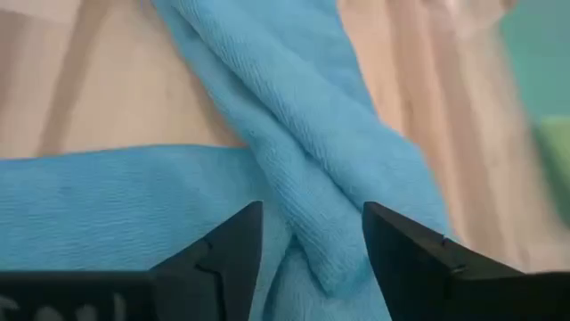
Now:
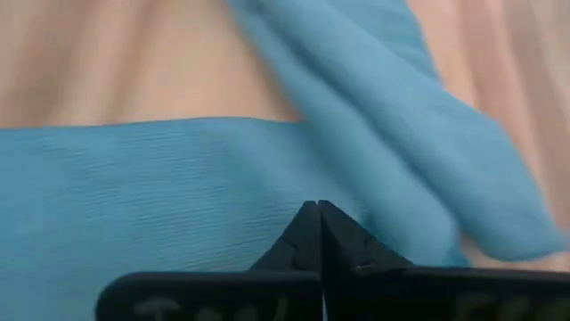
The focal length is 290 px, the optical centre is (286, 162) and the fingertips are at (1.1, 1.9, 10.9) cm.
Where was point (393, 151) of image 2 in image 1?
[320, 173]
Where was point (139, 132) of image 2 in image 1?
[74, 163]
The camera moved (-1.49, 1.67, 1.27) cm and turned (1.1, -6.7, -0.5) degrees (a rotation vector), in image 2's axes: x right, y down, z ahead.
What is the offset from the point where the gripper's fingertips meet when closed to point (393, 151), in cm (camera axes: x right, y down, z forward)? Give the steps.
Same point in image 1: (320, 173)
Lens distortion: small
Corrected for the turn = (320, 173) rotated by (-1.1, 6.7, 0.5) degrees = (355, 179)
Parallax in x = 355 - 393 = -38 px
Pixels from centre = 355 - 286 = 69 px
Depth = (focal length · move right - pixels from centre · move ahead) / parallax = (290 · (-1.49) - 69 · 1.27) / (-38) = (-432.1 - 87.63) / (-38) = -519.73 / (-38) = 13.7 cm
Right of the camera = (x - centre x) · depth / focal length = (393 - 286) · 13.7 / 290 = 5.1 cm
Down from the camera = (y - centre y) · depth / focal length = (151 - 162) · 13.7 / 290 = -0.5 cm
Offset = (right, down, depth) - fingertips = (5.1, -0.5, 13.7) - (1.1, 1.9, 10.9) = (4.0, -2.4, 2.8) cm
Would the fingertips close on that exact spot? no
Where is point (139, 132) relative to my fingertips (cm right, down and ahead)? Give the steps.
Same point in image 1: (74, 163)
Lens distortion: small
Corrected for the turn = (74, 163) rotated by (-1.1, 6.7, 0.5) degrees = (122, 167)
Parallax in y = 167 - 132 = 35 px
Pixels from centre = 167 - 162 = 5 px
Depth = (focal length · move down - pixels from centre · move ahead) / parallax = (290 · 1.67 - 5 · 1.27) / 35 = (484.3 - 6.35) / 35 = 477.95 / 35 = 13.7 cm
Right of the camera = (x - centre x) · depth / focal length = (139 - 286) · 13.7 / 290 = -6.9 cm
Down from the camera = (y - centre y) · depth / focal length = (132 - 162) · 13.7 / 290 = -1.4 cm
Offset = (right, down, depth) - fingertips = (-6.9, -1.4, 13.7) - (1.1, 1.9, 10.9) = (-8.0, -3.3, 2.8) cm
Would the fingertips close on that exact spot? no
